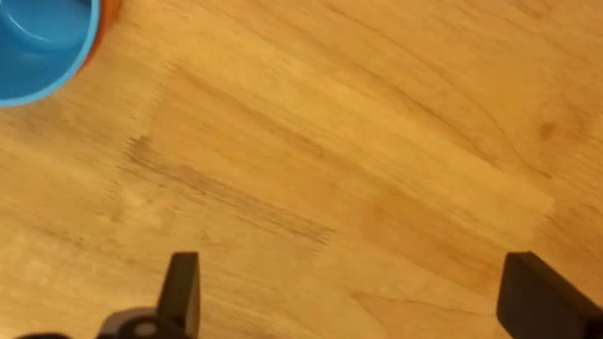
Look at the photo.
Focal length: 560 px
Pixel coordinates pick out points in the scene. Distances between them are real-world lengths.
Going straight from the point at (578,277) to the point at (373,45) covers 20.6 cm.
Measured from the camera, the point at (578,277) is 37.8 cm away.
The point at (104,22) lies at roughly 24.1 cm from the camera.
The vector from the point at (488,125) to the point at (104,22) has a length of 21.8 cm.
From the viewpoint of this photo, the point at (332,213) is 34.5 cm away.
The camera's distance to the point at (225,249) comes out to 34.5 cm.
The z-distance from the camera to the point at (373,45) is 31.6 cm.
